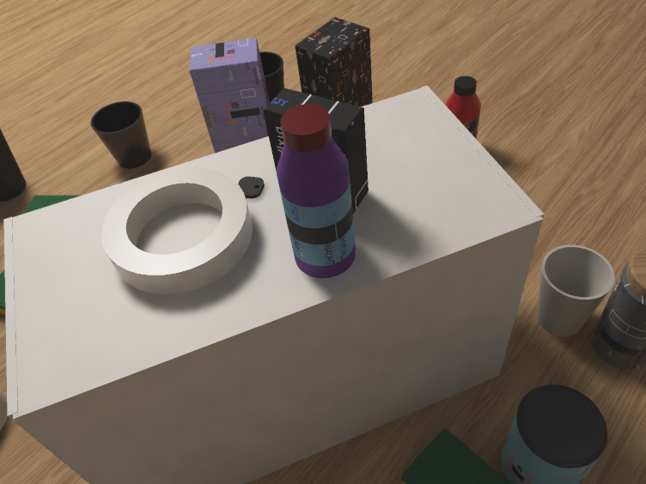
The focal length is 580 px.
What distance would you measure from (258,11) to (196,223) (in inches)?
34.79

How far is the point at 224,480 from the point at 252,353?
21.0 cm

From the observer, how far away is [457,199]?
47.2 centimetres

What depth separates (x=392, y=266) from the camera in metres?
0.434

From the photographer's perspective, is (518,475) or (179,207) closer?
(179,207)

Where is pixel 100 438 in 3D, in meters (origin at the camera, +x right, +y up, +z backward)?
(-0.167, -0.147, -0.438)

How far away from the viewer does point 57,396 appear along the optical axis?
1.285 ft

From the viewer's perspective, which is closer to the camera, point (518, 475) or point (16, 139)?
point (518, 475)

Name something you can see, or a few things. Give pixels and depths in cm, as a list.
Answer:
- box (230, 91): 82.0 cm
- cup (125, 141): 88.6 cm
- bottle (315, 193): 36.6 cm
- jar (637, 311): 55.6 cm

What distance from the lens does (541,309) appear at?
65.8 centimetres

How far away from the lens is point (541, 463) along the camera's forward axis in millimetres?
487

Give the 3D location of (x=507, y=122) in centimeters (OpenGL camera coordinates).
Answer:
(29.4, 19.1, -92.2)

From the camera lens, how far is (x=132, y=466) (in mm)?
486

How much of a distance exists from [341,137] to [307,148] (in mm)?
70

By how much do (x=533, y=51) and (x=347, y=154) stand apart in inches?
30.20

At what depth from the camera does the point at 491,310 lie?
527mm

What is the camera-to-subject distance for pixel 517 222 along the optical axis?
0.450 meters

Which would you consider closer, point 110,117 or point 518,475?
point 518,475
